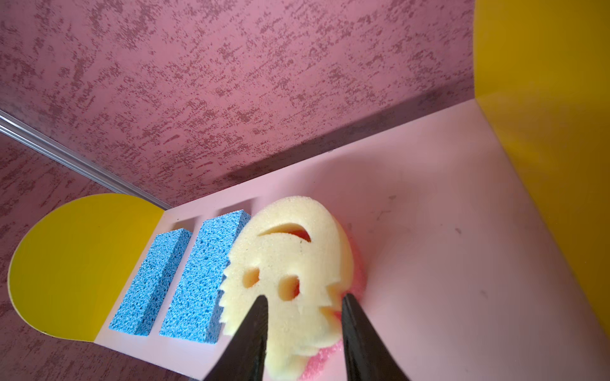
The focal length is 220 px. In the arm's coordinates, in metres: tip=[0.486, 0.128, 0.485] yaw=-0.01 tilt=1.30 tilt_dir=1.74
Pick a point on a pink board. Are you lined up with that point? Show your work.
Pink board: pixel (477, 308)
Going straight down, the gripper lands at: (319, 318)
Gap right in the picture ≈ 0.067 m
Gap up in the picture ≈ 0.003 m
Picture right, in the arm's axes = (cos(yaw), sin(yaw)) = (cos(-0.01), sin(-0.01)) = (1.000, -0.010)
Picture up, in the arm's axes = (-sin(yaw), cos(yaw)) = (0.010, 1.000)
Move = gap right * picture right + gap up * picture up = 0.067 * (1.000, -0.010) + 0.003 * (0.010, 1.000) = (0.067, 0.002) m
Goal = tip + move = (0.486, 0.128) + (0.067, 0.002) = (0.553, 0.130) m
Length of the move = sqrt(0.067^2 + 0.002^2) = 0.067 m
Lined up (within 0.02 m)? 0.067 >= 0.02, so no
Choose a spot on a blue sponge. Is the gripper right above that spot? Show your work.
Blue sponge: pixel (134, 318)
Going straight down, the gripper lands at: (319, 318)
Gap right in the picture ≈ -0.256 m
Gap up in the picture ≈ 0.043 m
Picture right, in the arm's axes = (cos(yaw), sin(yaw)) = (cos(-0.01), sin(-0.01)) = (1.000, -0.010)
Picture up, in the arm's axes = (-sin(yaw), cos(yaw)) = (0.010, 1.000)
Move = gap right * picture right + gap up * picture up = -0.256 * (1.000, -0.010) + 0.043 * (0.010, 1.000) = (-0.256, 0.046) m
Goal = tip + move = (0.486, 0.128) + (-0.256, 0.046) = (0.230, 0.174) m
Length of the move = sqrt((-0.256)^2 + 0.046^2) = 0.260 m
Lined up (within 0.02 m)? 0.260 >= 0.02, so no
